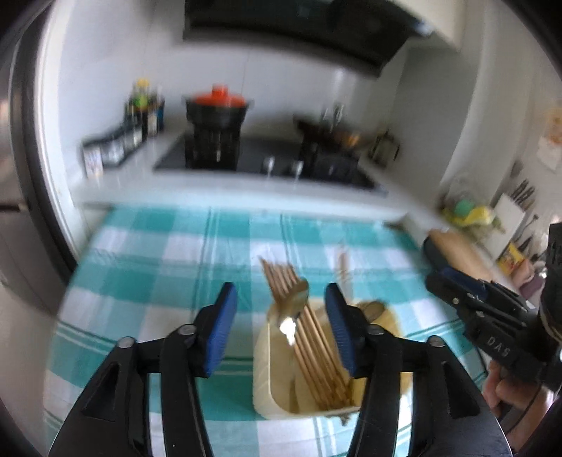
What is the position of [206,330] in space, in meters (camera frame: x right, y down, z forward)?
(-0.031, 0.041, 0.081)

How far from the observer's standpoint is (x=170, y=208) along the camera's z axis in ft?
1.59

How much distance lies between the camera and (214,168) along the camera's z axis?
57.9 cm

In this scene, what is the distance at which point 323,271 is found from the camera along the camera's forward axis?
1.435 ft

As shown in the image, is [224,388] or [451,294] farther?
[224,388]

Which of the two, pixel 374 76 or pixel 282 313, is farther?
pixel 374 76

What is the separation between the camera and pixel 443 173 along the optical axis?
66.7cm

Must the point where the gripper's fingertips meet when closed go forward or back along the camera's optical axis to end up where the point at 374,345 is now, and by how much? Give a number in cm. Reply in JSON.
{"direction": "back", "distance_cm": 5.7}

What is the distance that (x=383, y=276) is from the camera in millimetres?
461

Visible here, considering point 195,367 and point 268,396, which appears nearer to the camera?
point 195,367

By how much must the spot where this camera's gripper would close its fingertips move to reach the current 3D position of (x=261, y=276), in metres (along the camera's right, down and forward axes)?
(-0.033, 0.046, 0.268)

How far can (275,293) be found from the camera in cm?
20.1

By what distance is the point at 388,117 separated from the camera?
3.166ft

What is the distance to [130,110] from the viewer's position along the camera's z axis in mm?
606

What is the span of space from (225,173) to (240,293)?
0.35m

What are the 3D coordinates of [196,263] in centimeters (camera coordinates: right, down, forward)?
(-15.7, 5.7, 38.7)

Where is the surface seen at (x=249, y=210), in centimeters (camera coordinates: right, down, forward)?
(-7.3, -5.6, 53.4)

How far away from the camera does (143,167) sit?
522mm

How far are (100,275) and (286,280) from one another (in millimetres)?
358

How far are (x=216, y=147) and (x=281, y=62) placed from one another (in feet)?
1.73

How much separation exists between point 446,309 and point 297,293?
1.556 feet

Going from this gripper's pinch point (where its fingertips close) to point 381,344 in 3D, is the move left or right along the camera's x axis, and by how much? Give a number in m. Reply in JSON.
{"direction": "right", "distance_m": 0.041}

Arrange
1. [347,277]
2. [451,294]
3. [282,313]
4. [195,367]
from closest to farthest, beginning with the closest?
[195,367] < [451,294] < [282,313] < [347,277]

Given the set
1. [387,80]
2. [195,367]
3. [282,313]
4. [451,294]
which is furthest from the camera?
[387,80]

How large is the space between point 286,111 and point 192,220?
733 millimetres

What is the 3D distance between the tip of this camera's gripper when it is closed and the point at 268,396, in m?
0.10

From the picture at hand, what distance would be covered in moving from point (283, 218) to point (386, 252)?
29.3cm
